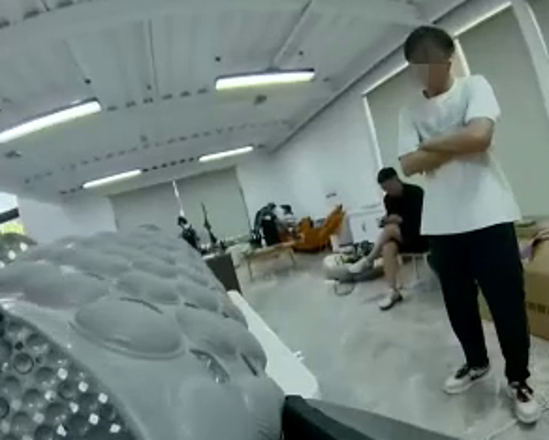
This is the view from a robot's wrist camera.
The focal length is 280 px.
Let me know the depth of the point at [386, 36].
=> 3.157 meters
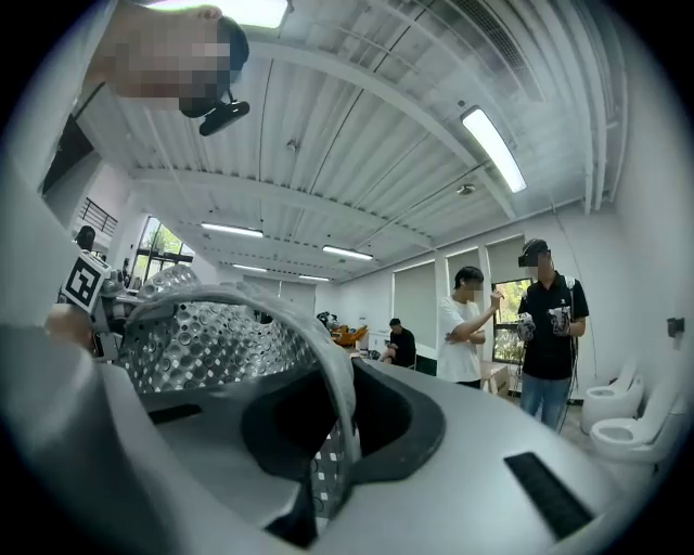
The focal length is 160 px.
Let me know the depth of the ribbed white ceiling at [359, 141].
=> 1.329 meters
